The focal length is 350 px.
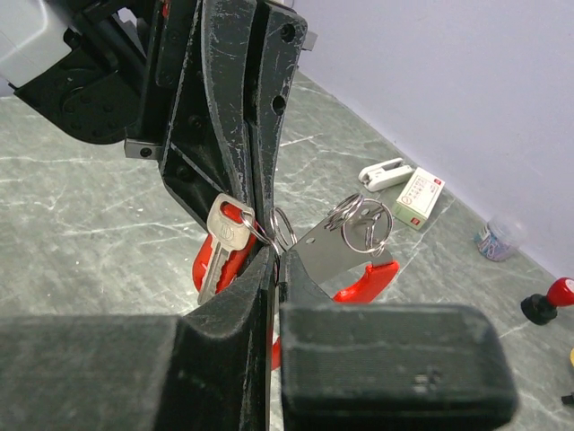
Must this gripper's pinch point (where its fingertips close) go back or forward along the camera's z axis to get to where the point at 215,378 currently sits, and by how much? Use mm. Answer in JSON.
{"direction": "back", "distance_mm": 102}

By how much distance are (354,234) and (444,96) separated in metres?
0.583

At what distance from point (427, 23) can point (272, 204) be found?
0.603 meters

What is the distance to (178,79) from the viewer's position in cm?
16.5

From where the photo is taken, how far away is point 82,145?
0.526 meters

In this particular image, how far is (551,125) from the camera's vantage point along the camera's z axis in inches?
20.75

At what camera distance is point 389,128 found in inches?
29.29

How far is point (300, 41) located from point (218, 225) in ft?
0.311

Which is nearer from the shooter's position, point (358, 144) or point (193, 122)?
point (193, 122)

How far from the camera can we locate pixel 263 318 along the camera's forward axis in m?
0.079

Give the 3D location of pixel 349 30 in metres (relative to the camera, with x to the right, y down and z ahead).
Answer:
(0.116, -0.382, 0.732)

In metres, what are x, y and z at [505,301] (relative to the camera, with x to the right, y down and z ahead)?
(0.314, 0.131, 0.519)

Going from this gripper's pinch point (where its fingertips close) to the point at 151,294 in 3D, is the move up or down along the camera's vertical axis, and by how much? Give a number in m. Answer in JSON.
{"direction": "down", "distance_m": 0.075}

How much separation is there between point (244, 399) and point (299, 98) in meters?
0.758

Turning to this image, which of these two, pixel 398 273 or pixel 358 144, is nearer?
pixel 398 273

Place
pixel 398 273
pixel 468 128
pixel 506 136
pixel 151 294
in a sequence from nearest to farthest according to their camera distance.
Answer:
pixel 151 294 < pixel 398 273 < pixel 506 136 < pixel 468 128

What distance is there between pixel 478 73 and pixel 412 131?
16.3 centimetres

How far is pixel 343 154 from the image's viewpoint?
0.664 meters

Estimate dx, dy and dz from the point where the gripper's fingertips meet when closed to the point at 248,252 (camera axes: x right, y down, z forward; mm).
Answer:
(-17, 1, 7)

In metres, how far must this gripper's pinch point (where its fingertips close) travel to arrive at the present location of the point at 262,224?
0.019

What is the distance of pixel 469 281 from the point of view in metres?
0.528

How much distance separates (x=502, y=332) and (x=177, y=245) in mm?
454

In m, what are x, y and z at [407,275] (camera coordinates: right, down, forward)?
(0.164, 0.090, 0.508)

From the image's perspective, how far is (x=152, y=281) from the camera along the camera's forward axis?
0.411 m

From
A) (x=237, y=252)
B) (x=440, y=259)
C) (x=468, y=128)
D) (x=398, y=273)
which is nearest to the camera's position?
(x=237, y=252)

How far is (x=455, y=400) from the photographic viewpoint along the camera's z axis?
0.029 meters
